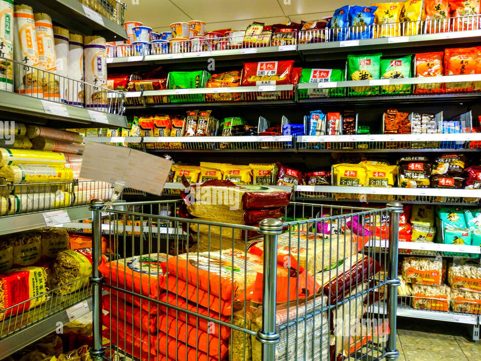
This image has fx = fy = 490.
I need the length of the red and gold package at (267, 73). about 23 cm
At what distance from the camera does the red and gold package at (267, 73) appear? about 228 cm
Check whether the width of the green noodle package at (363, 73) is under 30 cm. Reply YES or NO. YES
